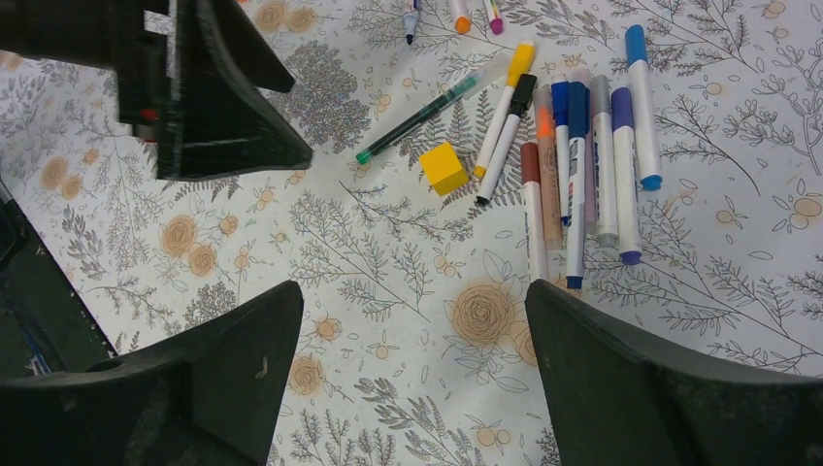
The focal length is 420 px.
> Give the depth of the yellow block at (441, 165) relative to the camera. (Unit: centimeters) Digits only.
29.8
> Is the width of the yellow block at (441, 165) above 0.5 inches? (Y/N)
Y
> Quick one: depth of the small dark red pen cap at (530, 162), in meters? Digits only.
0.294
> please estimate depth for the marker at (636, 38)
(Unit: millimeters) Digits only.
293
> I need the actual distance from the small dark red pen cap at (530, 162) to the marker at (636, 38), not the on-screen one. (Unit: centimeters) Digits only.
11.6
